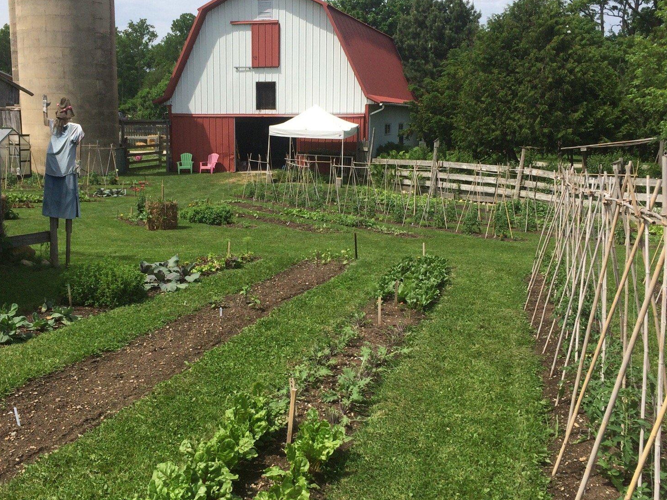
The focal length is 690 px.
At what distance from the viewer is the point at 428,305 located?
9195 millimetres

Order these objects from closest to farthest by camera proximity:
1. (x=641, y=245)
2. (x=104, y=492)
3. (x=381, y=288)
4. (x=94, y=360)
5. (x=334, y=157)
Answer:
(x=104, y=492)
(x=94, y=360)
(x=381, y=288)
(x=641, y=245)
(x=334, y=157)

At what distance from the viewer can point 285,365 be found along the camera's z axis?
6.83 meters

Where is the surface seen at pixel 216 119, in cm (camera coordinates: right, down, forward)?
(-485, -536, 2807)

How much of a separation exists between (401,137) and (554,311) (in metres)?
23.2

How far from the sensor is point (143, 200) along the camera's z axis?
17549 millimetres

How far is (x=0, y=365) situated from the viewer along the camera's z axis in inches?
255

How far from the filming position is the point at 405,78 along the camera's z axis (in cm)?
3431

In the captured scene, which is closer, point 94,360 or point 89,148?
point 94,360

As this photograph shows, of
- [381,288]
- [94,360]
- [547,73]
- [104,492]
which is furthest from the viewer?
[547,73]

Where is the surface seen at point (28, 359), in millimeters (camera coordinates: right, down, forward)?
(-3026, 1080, 6658)

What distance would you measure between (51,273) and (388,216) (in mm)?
9723

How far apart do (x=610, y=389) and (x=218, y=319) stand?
15.1 ft

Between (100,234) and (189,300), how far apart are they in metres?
6.79

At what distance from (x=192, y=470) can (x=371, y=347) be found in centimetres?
352

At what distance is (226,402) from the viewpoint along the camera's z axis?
233 inches

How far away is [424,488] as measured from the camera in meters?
4.73

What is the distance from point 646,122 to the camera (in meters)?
23.6

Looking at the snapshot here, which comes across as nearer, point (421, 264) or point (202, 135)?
point (421, 264)

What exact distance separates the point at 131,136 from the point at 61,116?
35021 millimetres

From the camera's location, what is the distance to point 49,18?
25612 millimetres

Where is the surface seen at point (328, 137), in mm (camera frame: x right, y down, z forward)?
(-167, -3843, 23417)

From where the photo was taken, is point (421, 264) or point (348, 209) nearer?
point (421, 264)
